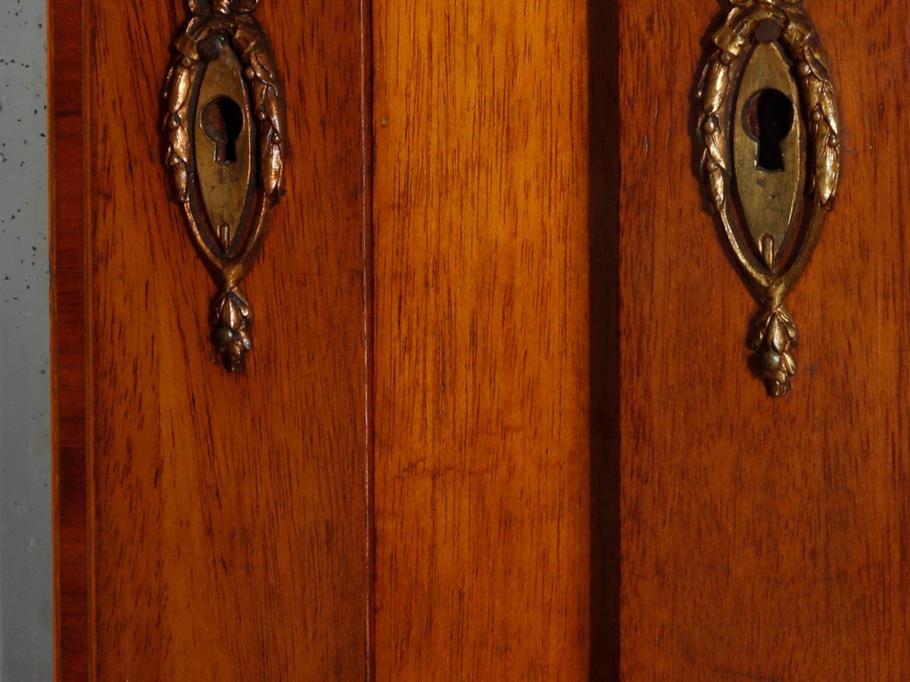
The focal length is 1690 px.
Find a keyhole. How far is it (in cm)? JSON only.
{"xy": [769, 126], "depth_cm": 33.0}
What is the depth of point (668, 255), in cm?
33.0
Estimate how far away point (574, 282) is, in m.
0.34
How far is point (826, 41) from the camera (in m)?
0.32
